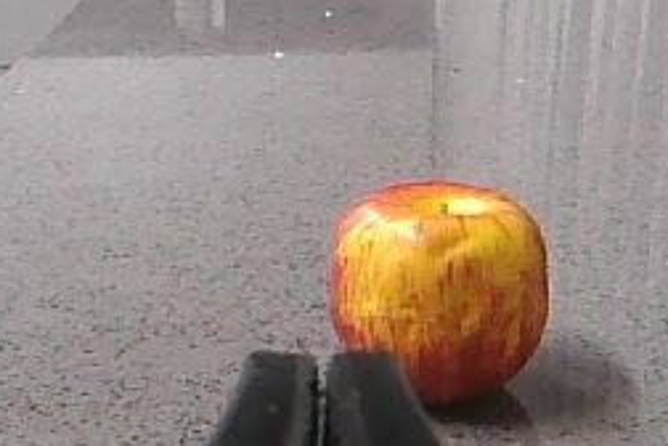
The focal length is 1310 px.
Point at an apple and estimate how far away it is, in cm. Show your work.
Position in the image: (438, 290)
Edge pixels: (440, 181), (440, 404)
Apparent size = 404 - 181 = 223 px
Physical size ≈ 7.3 cm
Distance from the camera = focal length · physical size / apparent size = 1310 · 7.3 / 223 = 42.9 cm
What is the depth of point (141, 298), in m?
0.510
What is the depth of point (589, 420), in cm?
41.1
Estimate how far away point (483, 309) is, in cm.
39.8
